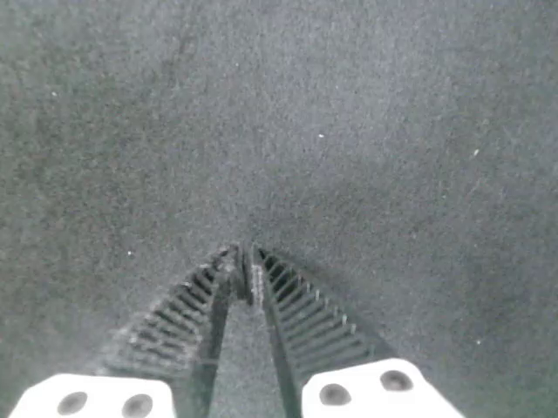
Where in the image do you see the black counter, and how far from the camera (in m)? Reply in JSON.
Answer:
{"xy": [365, 114], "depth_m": 0.121}

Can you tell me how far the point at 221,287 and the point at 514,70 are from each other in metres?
0.107

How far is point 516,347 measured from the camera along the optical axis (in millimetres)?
137

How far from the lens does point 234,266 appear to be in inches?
4.54

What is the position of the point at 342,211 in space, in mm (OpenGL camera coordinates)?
(22, -2, -126)

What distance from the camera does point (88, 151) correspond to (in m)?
0.121

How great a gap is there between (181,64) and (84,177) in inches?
1.80

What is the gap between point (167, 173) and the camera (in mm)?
123

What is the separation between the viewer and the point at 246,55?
0.117 m

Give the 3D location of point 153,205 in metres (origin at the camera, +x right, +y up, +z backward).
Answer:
(-0.038, 0.000, -0.124)

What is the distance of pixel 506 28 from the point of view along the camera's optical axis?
117 mm

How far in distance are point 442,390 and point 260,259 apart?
0.268ft

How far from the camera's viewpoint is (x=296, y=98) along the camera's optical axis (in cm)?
11.9

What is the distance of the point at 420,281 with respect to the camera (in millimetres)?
131

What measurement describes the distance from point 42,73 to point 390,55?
0.335ft
